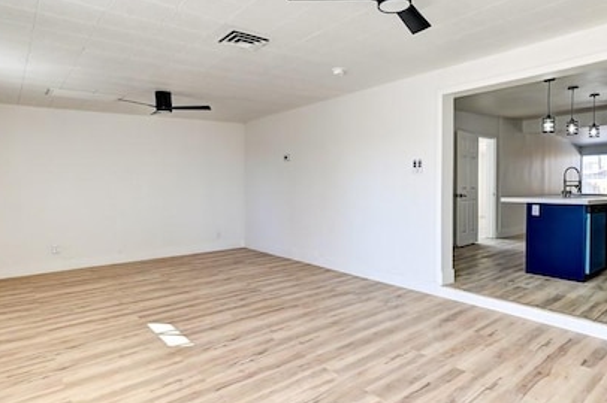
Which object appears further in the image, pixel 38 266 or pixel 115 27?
pixel 38 266

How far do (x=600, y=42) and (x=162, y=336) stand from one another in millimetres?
4437

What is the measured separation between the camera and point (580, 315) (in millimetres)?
3390

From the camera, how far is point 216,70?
460cm

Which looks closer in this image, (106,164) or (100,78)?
(100,78)

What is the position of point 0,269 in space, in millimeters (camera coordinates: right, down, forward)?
(-4290, 970, 6459)

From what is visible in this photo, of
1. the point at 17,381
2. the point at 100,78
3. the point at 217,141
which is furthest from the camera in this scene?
the point at 217,141

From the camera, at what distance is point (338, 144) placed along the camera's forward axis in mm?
5898

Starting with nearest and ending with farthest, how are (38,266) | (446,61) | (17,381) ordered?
(17,381) < (446,61) < (38,266)

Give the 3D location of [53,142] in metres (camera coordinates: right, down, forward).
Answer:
(-3.84, -0.94, 6.84)

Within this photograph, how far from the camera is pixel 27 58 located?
4282mm

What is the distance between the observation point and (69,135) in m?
6.95

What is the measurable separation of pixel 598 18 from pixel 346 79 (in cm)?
268

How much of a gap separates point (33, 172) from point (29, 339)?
149 inches

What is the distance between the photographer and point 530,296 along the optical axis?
4.03 metres

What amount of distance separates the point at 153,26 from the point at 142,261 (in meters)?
4.94

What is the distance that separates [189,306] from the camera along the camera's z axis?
4528 millimetres

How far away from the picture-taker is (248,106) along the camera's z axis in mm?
6634

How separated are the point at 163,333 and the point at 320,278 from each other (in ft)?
7.63

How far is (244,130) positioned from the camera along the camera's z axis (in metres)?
8.44

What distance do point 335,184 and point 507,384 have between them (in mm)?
3931

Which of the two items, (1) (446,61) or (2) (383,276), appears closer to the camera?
(1) (446,61)

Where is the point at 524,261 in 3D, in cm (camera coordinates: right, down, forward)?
(343, 94, 581)
